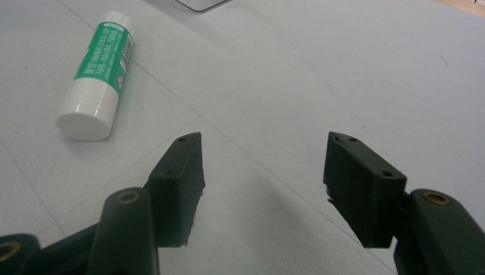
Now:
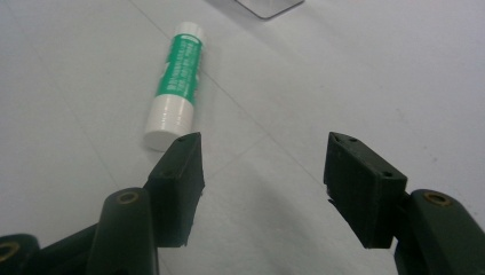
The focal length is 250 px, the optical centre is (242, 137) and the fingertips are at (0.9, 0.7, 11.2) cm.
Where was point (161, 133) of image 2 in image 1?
[77, 116]
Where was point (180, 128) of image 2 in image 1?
[100, 112]
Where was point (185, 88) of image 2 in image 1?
[106, 72]
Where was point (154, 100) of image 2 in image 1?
[71, 84]
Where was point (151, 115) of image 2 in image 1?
[66, 98]
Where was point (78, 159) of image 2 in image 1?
out of view
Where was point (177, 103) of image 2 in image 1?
[96, 87]
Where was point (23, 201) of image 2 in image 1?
out of view
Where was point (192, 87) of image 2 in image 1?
[115, 72]
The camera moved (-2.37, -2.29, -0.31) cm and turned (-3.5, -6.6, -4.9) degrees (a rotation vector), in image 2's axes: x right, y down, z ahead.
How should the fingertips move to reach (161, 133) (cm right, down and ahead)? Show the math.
In image 1: (77, 116)
Lens distortion: small
Corrected for the turn = (77, 116) rotated by (3.5, 6.6, 4.9) degrees = (117, 90)
Parallax in x = 117 - 161 = -44 px
Pixels from centre = 117 - 242 = -125 px
Depth = (focal length × move right - pixels from centre × move ahead) / parallax = (250 × (-2.37) - (-125) × (-0.31)) / (-44) = (-592.5 - 38.75) / (-44) = -631.25 / (-44) = 14.3 cm
Right of the camera = (x - centre x) × depth / focal length = (161 - 242) × 14.3 / 250 = -4.6 cm
Down from the camera = (y - centre y) × depth / focal length = (133 - 137) × 14.3 / 250 = -0.2 cm
From the fingertips = (right, down, depth) - fingertips = (-4.6, -0.2, 14.3) - (0.9, 0.7, 11.2) = (-5.5, -0.9, 3.1) cm
Between the fingers? no
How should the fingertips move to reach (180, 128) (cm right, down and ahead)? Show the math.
In image 1: (100, 112)
Lens distortion: small
Corrected for the turn = (100, 112) rotated by (3.5, 6.6, 4.9) degrees = (138, 88)
Parallax in x = 138 - 180 = -42 px
Pixels from centre = 138 - 242 = -104 px
Depth = (focal length × move right - pixels from centre × move ahead) / parallax = (250 × (-2.37) - (-104) × (-0.31)) / (-42) = (-592.5 - 32.24) / (-42) = -624.74 / (-42) = 14.9 cm
Right of the camera = (x - centre x) × depth / focal length = (180 - 242) × 14.9 / 250 = -3.7 cm
Down from the camera = (y - centre y) × depth / focal length = (128 - 137) × 14.9 / 250 = -0.5 cm
From the fingertips = (right, down, depth) - fingertips = (-3.7, -0.5, 14.9) - (0.9, 0.7, 11.2) = (-4.6, -1.2, 3.7) cm
Between the fingers? no
